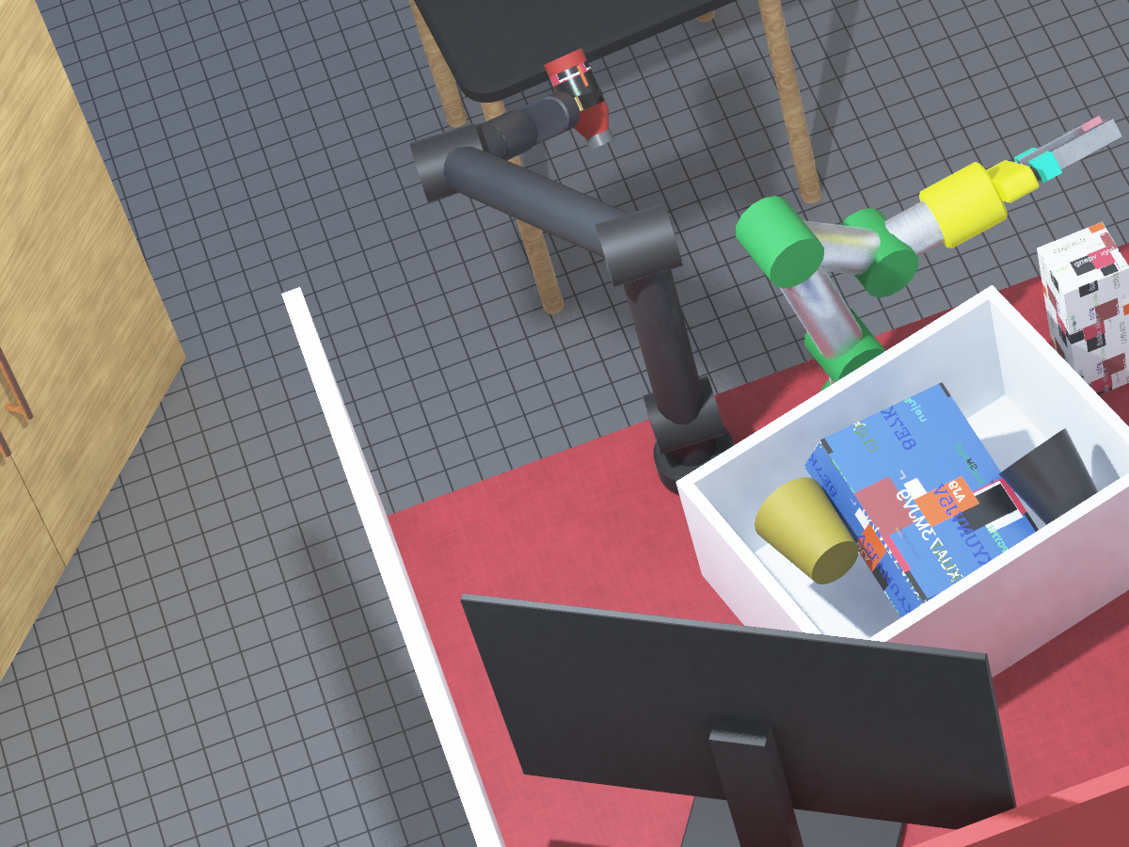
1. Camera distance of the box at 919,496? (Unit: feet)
~13.9 ft
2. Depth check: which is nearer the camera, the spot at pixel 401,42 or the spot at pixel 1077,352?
the spot at pixel 1077,352
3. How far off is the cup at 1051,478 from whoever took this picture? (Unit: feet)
~13.8 ft
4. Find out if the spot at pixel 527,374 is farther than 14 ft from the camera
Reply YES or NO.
YES
